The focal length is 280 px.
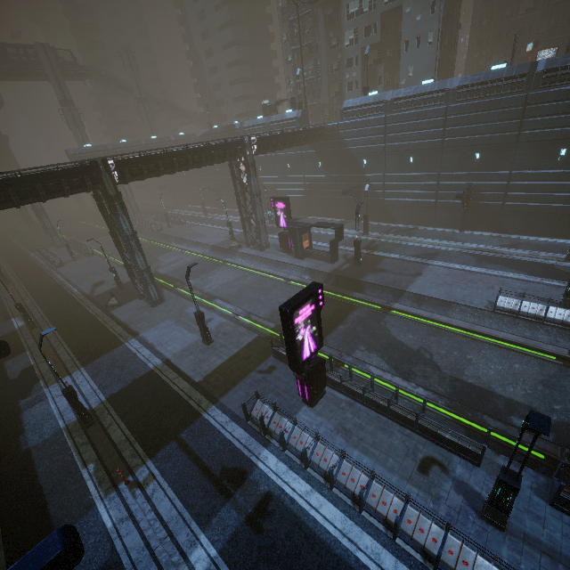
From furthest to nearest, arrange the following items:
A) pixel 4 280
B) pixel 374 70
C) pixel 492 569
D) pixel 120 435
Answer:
pixel 374 70 > pixel 4 280 > pixel 120 435 > pixel 492 569

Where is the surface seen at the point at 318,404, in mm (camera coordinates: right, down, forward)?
(1644, 5898, 14031)

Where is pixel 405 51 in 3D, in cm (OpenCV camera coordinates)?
(1637, -3171, 3866)

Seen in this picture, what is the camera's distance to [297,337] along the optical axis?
1184 cm

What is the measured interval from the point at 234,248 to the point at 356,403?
25.8 m

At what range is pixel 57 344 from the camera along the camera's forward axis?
72.3ft

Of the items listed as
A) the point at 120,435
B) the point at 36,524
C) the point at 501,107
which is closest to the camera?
the point at 36,524

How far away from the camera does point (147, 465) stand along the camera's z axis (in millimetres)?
12523

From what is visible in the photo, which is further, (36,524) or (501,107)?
(501,107)

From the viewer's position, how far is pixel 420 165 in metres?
30.7

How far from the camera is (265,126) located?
138ft

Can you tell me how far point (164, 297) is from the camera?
26406 millimetres

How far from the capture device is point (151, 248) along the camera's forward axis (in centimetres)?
4384

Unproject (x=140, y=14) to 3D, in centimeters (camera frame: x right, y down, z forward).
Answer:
(-3504, -6544, 6900)

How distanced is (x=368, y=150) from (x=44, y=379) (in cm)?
3680

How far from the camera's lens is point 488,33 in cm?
4975

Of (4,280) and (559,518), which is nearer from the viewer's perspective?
(559,518)

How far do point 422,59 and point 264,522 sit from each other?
5092 centimetres

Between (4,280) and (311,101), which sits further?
(311,101)

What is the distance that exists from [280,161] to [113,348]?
34.4 metres

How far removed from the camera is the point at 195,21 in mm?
59219

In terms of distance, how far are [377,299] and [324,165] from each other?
78.3 feet

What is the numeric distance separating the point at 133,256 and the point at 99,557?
1835cm
